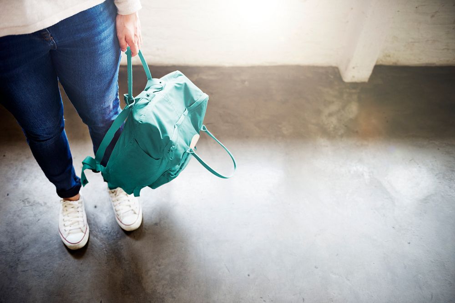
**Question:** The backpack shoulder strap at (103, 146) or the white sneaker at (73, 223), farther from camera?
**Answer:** The white sneaker.

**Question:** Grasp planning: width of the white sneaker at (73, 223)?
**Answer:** 3.9 inches.

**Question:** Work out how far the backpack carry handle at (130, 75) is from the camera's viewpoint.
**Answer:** 44.0 inches.

